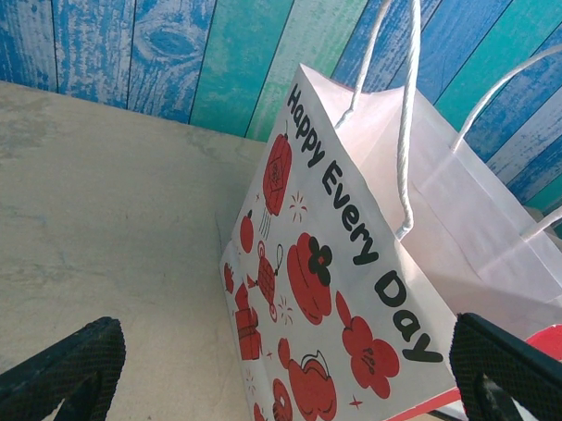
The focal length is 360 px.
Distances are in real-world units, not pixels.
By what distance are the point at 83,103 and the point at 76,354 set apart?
53.6 centimetres

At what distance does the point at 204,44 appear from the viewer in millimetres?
501

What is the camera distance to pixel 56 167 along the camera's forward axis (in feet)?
1.420

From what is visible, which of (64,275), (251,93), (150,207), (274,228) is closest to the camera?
(274,228)

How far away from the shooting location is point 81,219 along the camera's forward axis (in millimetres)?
402

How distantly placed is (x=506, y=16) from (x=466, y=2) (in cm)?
7.1

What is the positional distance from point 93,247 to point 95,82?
0.898ft

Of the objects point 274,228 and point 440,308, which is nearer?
point 440,308

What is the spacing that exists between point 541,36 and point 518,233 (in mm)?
470

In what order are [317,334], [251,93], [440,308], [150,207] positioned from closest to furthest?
[440,308], [317,334], [150,207], [251,93]

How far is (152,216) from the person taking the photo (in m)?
0.438

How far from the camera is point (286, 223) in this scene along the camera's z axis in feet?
0.831

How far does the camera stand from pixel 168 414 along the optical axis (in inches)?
12.35

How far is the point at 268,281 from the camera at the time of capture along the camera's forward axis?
11.34 inches

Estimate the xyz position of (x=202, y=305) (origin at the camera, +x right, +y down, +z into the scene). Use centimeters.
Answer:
(-8.4, 10.2, 38.9)

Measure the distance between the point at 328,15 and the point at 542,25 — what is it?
0.318 metres

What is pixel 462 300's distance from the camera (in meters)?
0.256

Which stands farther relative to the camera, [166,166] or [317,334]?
[166,166]

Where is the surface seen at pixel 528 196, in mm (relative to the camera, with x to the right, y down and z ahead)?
(559, -31, 803)

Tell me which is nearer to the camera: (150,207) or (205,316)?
(205,316)

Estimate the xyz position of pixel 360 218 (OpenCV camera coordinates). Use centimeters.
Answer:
(4.0, 0.4, 18.1)

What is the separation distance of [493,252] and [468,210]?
1.31 inches

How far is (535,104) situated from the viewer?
61.9 cm
